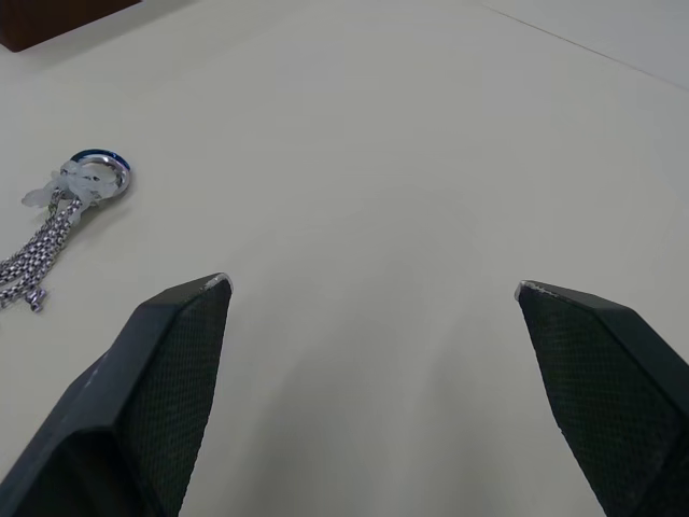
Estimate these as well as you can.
From this vantage point, how far off is the spot at x=43, y=27?
Answer:
About 20.5 centimetres.
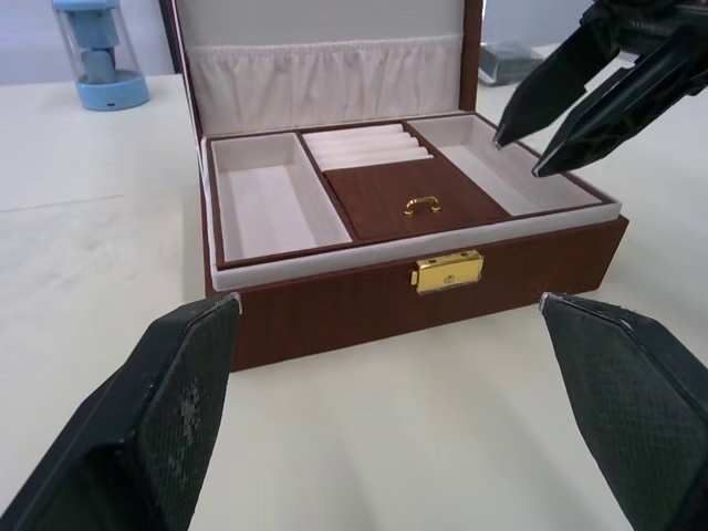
From this vantage point, how far off is the spot at x=118, y=94?
Answer:
About 53.7 centimetres.
